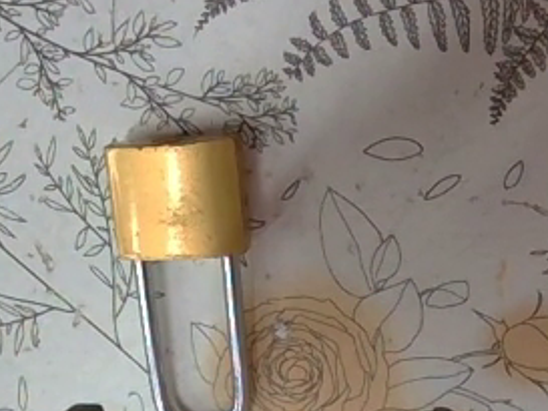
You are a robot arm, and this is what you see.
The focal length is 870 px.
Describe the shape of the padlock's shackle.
The shackle is a long, narrow U shape.
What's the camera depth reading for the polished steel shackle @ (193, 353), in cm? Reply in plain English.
Its depth is about 20.9 cm.
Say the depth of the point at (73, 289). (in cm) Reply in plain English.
Estimated at 21.2 cm.
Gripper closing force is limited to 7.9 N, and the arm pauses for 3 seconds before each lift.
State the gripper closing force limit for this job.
7.9 N
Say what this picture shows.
A brass-coloured padlock with a long silver shackle lies on a pale surface printed with line-drawn flowers, leaves and ferns.
